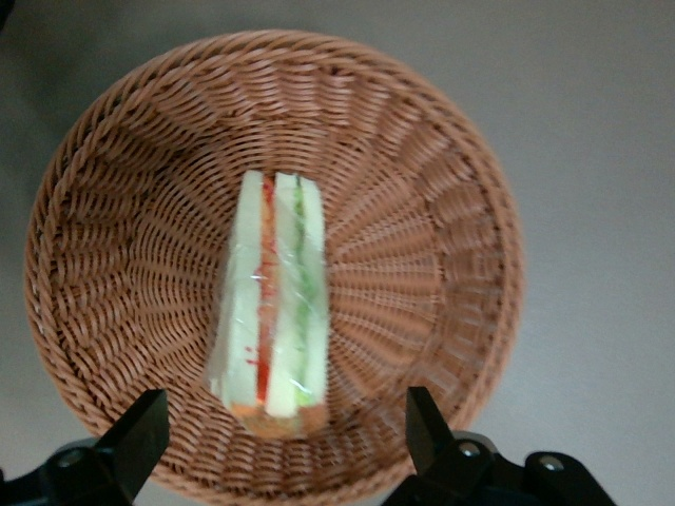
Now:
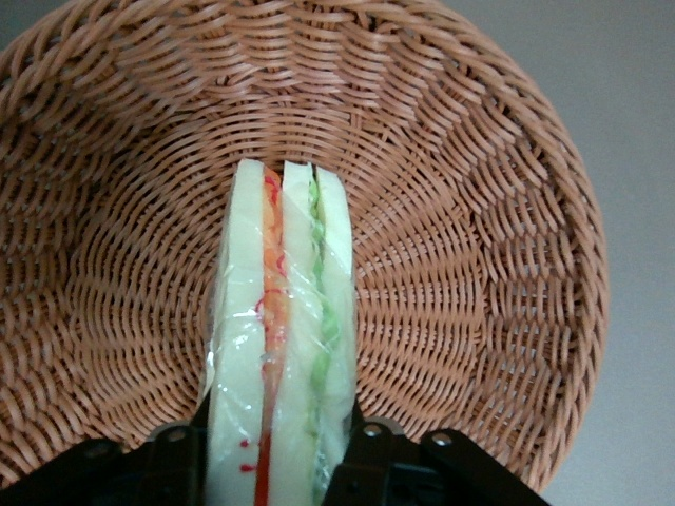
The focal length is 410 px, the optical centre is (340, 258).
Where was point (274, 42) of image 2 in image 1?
[266, 85]
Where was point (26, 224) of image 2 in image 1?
[100, 224]
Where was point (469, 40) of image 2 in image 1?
[405, 78]
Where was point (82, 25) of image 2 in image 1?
[136, 89]
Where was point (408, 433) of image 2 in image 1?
[384, 373]
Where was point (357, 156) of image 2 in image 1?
[333, 163]
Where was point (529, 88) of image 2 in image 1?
[452, 109]
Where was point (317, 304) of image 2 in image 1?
[299, 271]
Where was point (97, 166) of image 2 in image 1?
[145, 180]
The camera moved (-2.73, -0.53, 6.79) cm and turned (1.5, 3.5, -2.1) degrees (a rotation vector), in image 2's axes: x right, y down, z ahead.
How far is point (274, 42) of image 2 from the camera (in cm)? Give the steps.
In image 1: (266, 85)
Lens distortion: small
With the camera's turn undone = (266, 85) rotated by (-1.5, -3.5, 2.1) degrees = (247, 92)
Disparity in y = 92 − 42 = 50 px
Pixels from centre = 92 − 258 = -166 px
Depth = (focal length × move down − pixels from centre × move ahead) / disparity = (410 × (-0.53) − (-166) × 6.79) / 50 = (-217.3 − (-1127.14)) / 50 = 909.84 / 50 = 18.2 cm
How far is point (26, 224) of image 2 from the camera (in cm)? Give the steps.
In image 1: (100, 224)
Lens distortion: small
With the camera's turn undone = (100, 224) rotated by (-1.5, -3.5, 2.1) degrees = (67, 224)
Disparity in x = 67 − 26 = 41 px
Pixels from centre = 67 − 340 = -273 px
Depth = (focal length × move right − pixels from centre × move ahead) / disparity = (410 × (-2.73) − (-273) × 6.79) / 41 = (-1119.3 − (-1853.67)) / 41 = 734.37 / 41 = 17.9 cm
